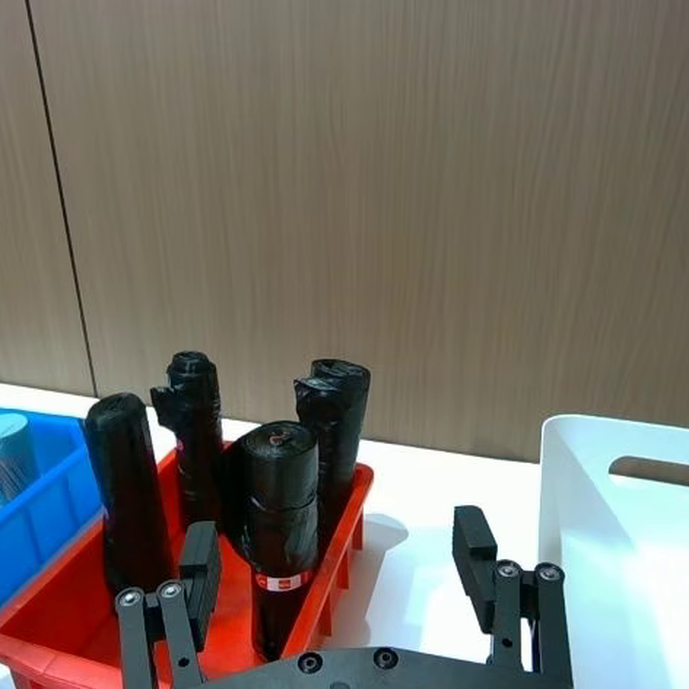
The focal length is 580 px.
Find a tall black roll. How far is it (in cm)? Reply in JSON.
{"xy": [139, 561], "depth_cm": 39.4}
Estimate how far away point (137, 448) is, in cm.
37.3
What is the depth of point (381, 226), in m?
0.574
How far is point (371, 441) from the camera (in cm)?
66.6
